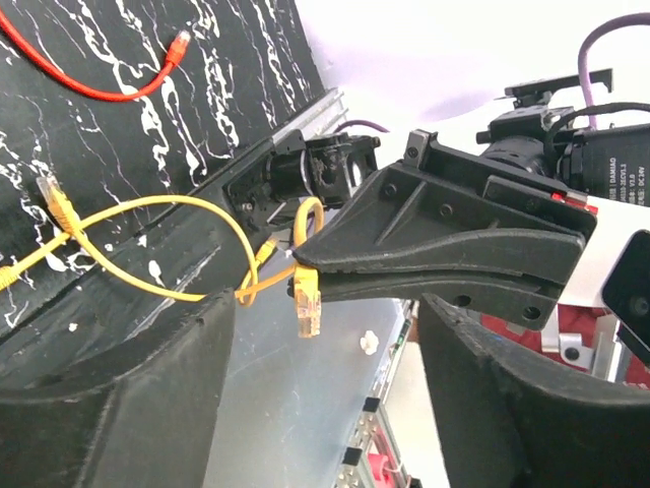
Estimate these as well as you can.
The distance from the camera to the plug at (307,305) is 17 cm.
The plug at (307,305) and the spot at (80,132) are 29 cm apart.
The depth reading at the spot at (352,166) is 50 cm.
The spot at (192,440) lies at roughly 11 cm from the camera.
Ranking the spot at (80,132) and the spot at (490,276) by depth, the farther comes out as the spot at (80,132).
